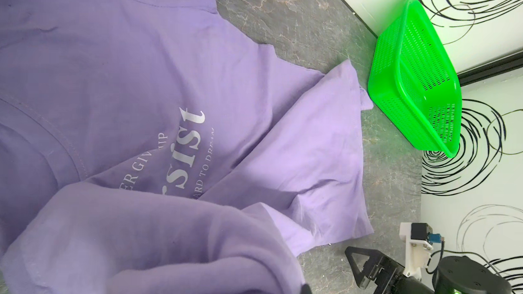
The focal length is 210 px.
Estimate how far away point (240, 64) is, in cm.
33.1
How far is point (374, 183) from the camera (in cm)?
52.9
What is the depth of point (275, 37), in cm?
37.5
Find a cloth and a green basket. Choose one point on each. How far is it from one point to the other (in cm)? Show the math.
Cloth: pixel (176, 151), depth ~ 27.1 cm
Green basket: pixel (412, 85), depth ~ 67.7 cm
Offset in the image plane ~ 58.8 cm
Depth offset = 67.7 - 27.1 = 40.6 cm
Total distance = sqrt(offset in the image plane**2 + depth offset**2) = sqrt(58.8**2 + 40.6**2) = 71.5 cm
